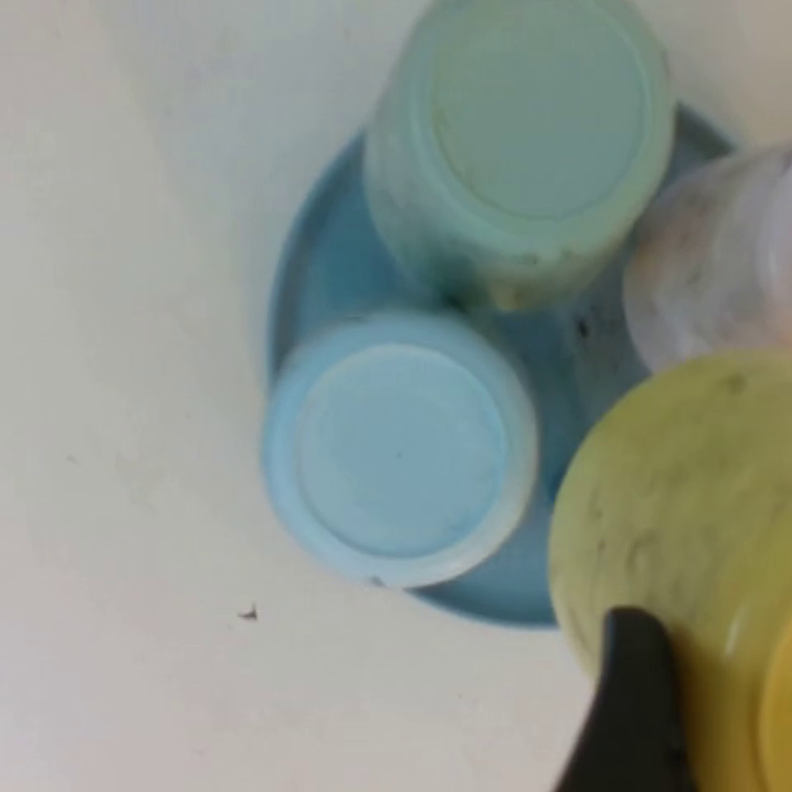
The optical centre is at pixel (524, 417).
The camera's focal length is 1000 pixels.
Give the 3D coordinates of the light blue cup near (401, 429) relative to the camera origin, in meters, with the axis convention x right, y up, z backward.
Answer:
(-0.026, -0.003, -0.211)
